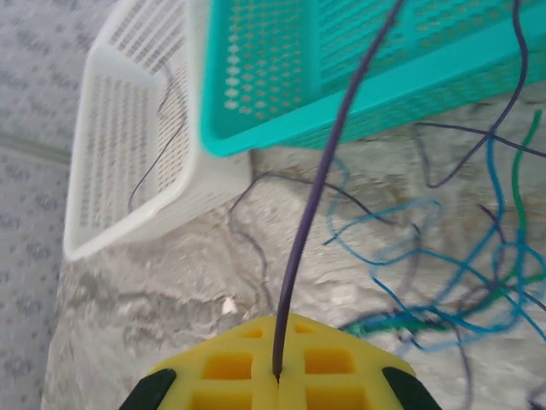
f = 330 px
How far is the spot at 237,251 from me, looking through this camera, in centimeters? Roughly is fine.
35

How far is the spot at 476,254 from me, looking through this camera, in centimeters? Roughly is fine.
21

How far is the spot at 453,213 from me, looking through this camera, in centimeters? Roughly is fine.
22

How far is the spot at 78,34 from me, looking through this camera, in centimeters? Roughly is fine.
52

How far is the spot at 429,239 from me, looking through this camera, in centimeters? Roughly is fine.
23

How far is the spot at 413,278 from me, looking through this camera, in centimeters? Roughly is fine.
23

